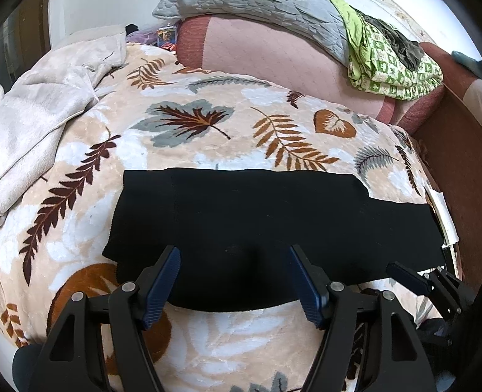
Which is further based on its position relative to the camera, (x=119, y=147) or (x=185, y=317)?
(x=119, y=147)

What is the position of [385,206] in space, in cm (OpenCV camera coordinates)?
(23.3, 1.7, 24.4)

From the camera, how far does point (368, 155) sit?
0.360 meters

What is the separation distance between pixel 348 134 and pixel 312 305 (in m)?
0.436

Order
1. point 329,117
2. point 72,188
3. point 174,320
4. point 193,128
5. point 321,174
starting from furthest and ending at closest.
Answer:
point 329,117 > point 193,128 > point 321,174 > point 72,188 > point 174,320

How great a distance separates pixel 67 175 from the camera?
0.167 metres

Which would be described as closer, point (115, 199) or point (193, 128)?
point (115, 199)

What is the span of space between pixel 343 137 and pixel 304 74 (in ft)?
0.830

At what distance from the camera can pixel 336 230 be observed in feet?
0.653

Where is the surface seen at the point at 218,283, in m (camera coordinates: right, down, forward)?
(-0.018, 0.072, 0.146)

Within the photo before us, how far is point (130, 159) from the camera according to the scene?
19.9cm

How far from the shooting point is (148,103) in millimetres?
282

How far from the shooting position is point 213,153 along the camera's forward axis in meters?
0.252

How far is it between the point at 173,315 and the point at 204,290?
0.122 ft

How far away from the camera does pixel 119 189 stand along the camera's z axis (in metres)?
0.177

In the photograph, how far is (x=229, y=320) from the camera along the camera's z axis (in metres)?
0.142

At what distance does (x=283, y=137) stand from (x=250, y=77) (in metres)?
0.283

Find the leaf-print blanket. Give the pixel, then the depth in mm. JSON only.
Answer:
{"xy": [211, 131], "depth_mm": 278}
